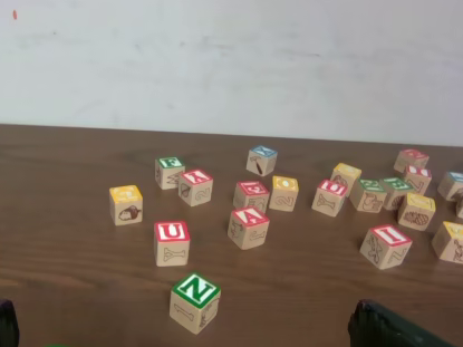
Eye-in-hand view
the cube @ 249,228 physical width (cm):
4
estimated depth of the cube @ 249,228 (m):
0.36
